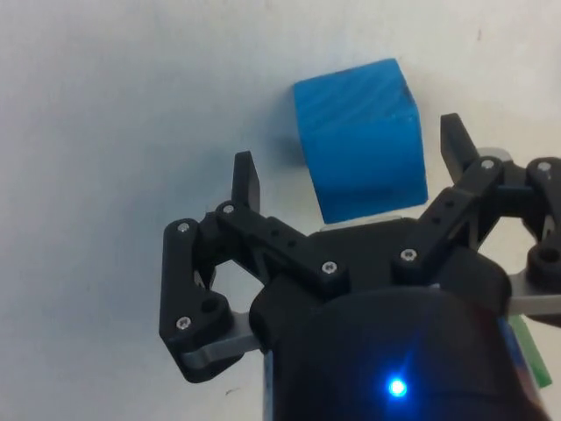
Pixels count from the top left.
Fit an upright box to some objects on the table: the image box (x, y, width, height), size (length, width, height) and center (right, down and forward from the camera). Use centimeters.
- blue wooden cube: [294, 59, 134, 165]; [4.7, 4.7, 5.7]; [3.6, -3.5, 24.5] cm

